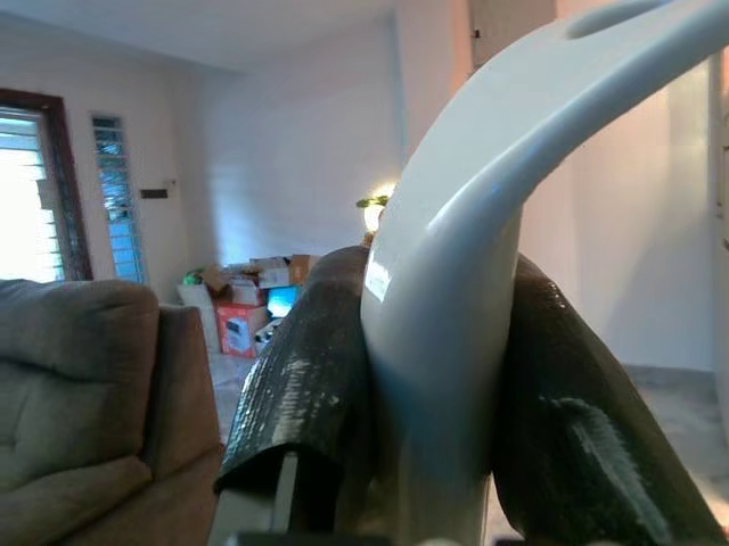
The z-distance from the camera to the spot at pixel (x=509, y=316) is 2.4 inches.
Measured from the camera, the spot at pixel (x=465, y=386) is 2.4 inches away.
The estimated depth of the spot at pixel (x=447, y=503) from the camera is 2.8 inches.
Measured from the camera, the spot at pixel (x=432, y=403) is 2.4 inches away.
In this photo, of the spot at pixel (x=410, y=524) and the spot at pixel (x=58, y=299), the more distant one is the spot at pixel (x=58, y=299).
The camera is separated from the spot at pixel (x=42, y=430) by 38.5 inches.
